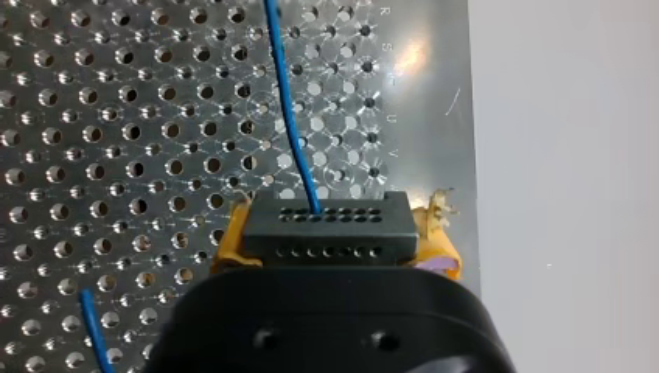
The camera depth at the point at (305, 28) is twenty-six centimetres.
A string stretched from the point at (449, 16) to the point at (650, 156) would measure sixteen centimetres.
The depth of the point at (449, 16) is twenty-eight centimetres.
The segment joining the point at (442, 165) and the point at (578, 151) has a length of nine centimetres.
